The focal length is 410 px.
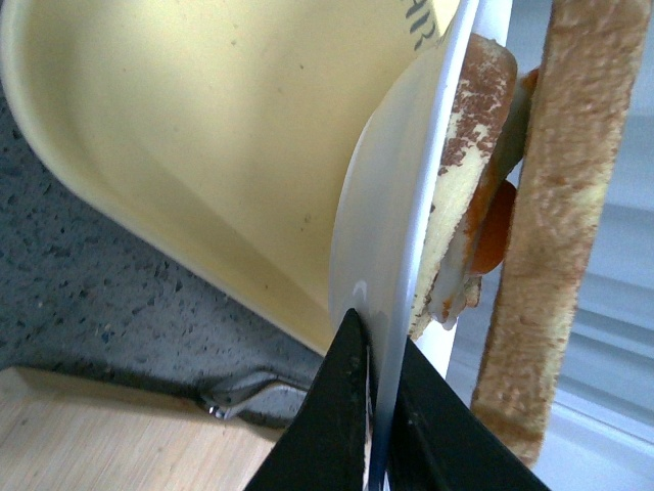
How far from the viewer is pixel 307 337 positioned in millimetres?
178

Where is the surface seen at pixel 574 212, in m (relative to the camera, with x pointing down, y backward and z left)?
(-0.009, -0.093, -0.057)

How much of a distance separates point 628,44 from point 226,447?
0.546 feet

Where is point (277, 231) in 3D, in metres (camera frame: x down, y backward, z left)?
(-0.007, -0.151, 0.018)

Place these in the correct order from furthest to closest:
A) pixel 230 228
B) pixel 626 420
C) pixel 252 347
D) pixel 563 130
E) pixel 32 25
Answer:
1. pixel 626 420
2. pixel 252 347
3. pixel 230 228
4. pixel 563 130
5. pixel 32 25

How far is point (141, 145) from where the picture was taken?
10.1cm

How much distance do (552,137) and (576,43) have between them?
20mm

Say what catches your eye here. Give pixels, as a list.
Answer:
- plate [378,257]

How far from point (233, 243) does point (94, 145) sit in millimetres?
54

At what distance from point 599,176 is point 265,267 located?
105 millimetres

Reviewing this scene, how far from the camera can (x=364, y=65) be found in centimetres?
17.2

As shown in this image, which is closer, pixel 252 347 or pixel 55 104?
pixel 55 104

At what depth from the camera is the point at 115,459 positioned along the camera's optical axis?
0.110m

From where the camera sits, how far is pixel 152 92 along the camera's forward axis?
0.334ft

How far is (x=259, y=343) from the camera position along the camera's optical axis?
160mm

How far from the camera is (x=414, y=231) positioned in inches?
2.72

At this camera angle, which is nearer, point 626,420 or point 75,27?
point 75,27

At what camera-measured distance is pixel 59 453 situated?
0.097 m
